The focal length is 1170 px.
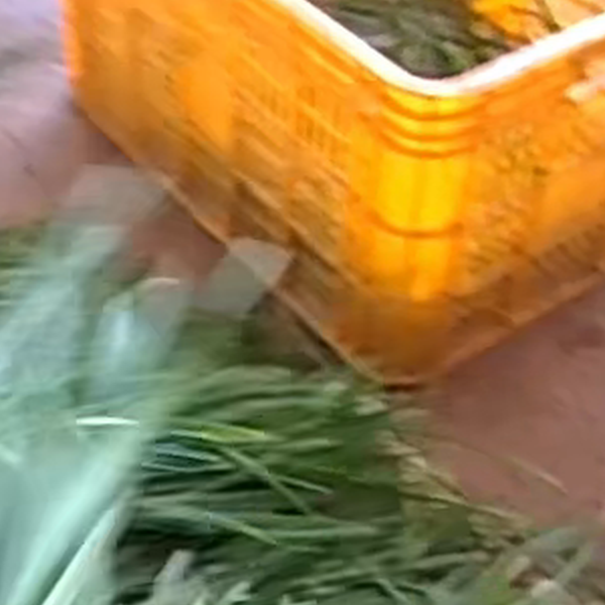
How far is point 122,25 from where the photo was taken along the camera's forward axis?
110.3 centimetres

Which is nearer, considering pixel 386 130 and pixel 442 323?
pixel 386 130

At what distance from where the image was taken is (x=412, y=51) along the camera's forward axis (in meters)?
1.019

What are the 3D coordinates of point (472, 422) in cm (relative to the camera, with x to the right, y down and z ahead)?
(15.5, 10.9, 107.7)

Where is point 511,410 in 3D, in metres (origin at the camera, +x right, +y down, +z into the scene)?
(0.184, 0.095, 1.045)

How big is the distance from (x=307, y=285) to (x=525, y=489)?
265mm

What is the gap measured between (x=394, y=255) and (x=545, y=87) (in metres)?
0.167

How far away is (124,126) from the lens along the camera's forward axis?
116.6cm

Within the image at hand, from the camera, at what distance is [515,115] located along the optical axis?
85.9 centimetres

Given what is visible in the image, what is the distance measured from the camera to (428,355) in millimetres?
1008

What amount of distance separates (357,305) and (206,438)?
0.873 feet

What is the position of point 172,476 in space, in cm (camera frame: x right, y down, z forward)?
(-8.2, 10.9, 73.1)

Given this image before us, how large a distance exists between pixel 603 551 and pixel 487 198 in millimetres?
275

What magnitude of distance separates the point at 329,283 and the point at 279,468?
281 mm

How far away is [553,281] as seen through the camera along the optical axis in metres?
1.018

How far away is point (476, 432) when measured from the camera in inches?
42.10

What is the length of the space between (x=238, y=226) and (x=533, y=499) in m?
0.363

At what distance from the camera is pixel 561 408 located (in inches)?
39.03

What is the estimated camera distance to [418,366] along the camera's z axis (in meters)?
1.012
